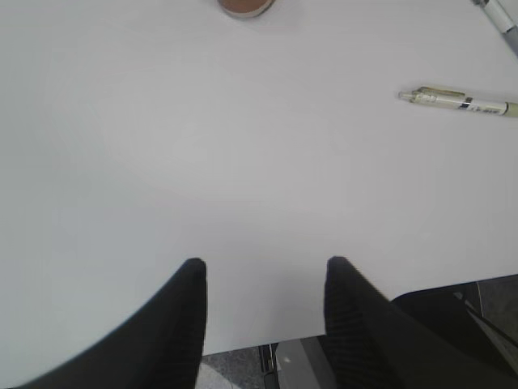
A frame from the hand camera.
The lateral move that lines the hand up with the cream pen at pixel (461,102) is 17 centimetres to the right.
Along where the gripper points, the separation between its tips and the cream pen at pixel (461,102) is 25 centimetres.
